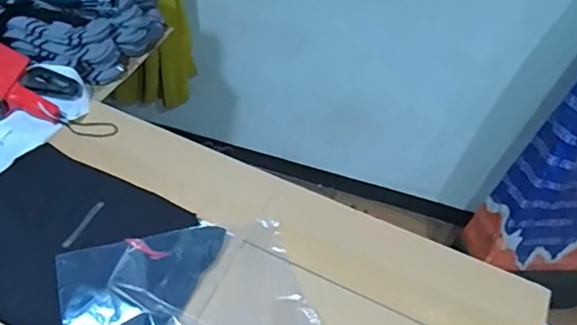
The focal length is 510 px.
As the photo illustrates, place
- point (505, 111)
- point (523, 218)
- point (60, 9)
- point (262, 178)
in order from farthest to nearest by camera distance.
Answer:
1. point (505, 111)
2. point (523, 218)
3. point (60, 9)
4. point (262, 178)

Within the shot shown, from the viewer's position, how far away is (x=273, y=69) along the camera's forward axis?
1.947 meters

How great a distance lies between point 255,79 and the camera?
1.970 metres

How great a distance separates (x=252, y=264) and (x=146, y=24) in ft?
2.273

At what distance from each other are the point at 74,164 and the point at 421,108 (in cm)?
137.5

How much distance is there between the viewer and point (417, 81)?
6.031 feet

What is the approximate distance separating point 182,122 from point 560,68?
1.313m

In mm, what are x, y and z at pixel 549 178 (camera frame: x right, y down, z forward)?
(703, 47, 1447)

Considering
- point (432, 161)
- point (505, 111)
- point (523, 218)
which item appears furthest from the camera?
point (432, 161)

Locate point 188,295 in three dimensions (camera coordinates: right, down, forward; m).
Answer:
(-0.126, 0.168, 0.632)

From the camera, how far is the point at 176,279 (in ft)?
2.085

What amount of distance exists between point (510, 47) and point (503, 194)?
1.502 feet

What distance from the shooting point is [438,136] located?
6.114ft

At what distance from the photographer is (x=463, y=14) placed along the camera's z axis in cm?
165.9

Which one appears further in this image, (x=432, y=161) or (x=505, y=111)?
(x=432, y=161)

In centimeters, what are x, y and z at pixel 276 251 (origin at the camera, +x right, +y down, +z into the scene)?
(-1.7, 11.9, 68.2)

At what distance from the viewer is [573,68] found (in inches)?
62.75

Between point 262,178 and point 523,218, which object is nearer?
point 262,178

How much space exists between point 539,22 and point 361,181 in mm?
796

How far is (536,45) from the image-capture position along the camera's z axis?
1.610 m

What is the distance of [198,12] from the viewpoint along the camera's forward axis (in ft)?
6.086

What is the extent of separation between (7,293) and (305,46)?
146.5 cm

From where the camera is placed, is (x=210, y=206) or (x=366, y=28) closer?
(x=210, y=206)
